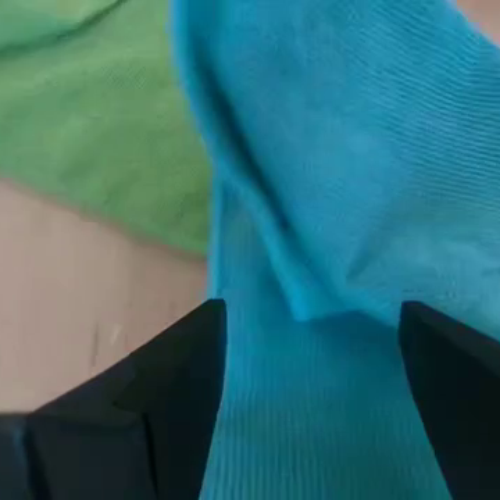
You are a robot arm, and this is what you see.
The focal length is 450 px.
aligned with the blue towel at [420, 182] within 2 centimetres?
no
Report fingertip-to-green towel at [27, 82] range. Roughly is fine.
17 centimetres
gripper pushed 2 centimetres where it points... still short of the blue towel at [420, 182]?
yes
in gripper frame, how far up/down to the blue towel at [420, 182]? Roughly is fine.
3 centimetres up
